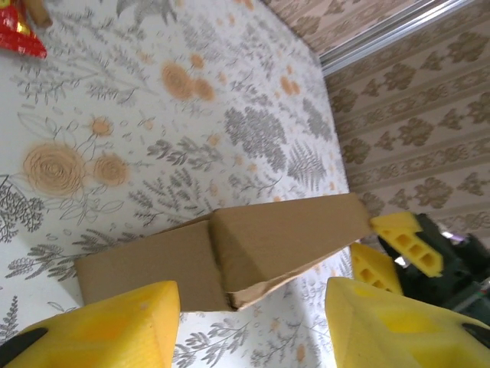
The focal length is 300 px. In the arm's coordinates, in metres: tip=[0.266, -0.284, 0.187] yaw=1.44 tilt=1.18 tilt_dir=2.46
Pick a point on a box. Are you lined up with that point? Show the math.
Box: at (227, 257)
Spot straight below the gripper: (46, 313)
Error right in the image ≈ 0.016 m
Error up in the image ≈ 0.017 m
Image right, in the arm's axes = (cos(yaw), sin(yaw)) = (cos(1.44), sin(1.44)) = (0.130, 0.991)
Image up, in the arm's axes = (-sin(yaw), cos(yaw)) = (-0.991, 0.130)
Move = error right · image right + error up · image up = 0.016 · (0.130, 0.991) + 0.017 · (-0.991, 0.130) = (-0.015, 0.018) m
New position = tip + move = (0.266, -0.284) + (-0.015, 0.018) = (0.251, -0.266) m
Distance to move = √((-0.015)² + 0.018²) = 0.023 m
Lined up (within 0.02 m)? 0.023 ≥ 0.02, so no
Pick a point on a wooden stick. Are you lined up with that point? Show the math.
Wooden stick: at (40, 15)
Spot straight below the gripper: (46, 313)
Error right in the image ≈ -0.065 m
Error up in the image ≈ 0.193 m
Image right, in the arm's axes = (cos(yaw), sin(yaw)) = (cos(1.44), sin(1.44)) = (0.130, 0.991)
Image up, in the arm's axes = (-sin(yaw), cos(yaw)) = (-0.991, 0.130)
Move = error right · image right + error up · image up = -0.065 · (0.130, 0.991) + 0.193 · (-0.991, 0.130) = (-0.200, -0.039) m
New position = tip + move = (0.266, -0.284) + (-0.200, -0.039) = (0.066, -0.323) m
Distance to move = √((-0.200)² + (-0.039)²) = 0.204 m
Lined up (within 0.02 m)? 0.204 ≥ 0.02, so no
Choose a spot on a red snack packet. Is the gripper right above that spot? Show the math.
Red snack packet: at (17, 37)
Spot straight below the gripper: (46, 313)
Error right in the image ≈ -0.070 m
Error up in the image ≈ 0.171 m
Image right, in the arm's axes = (cos(yaw), sin(yaw)) = (cos(1.44), sin(1.44)) = (0.130, 0.991)
Image up, in the arm's axes = (-sin(yaw), cos(yaw)) = (-0.991, 0.130)
Move = error right · image right + error up · image up = -0.070 · (0.130, 0.991) + 0.171 · (-0.991, 0.130) = (-0.179, -0.047) m
New position = tip + move = (0.266, -0.284) + (-0.179, -0.047) = (0.087, -0.331) m
Distance to move = √((-0.179)² + (-0.047)²) = 0.185 m
Lined up (within 0.02 m)? 0.185 ≥ 0.02, so no
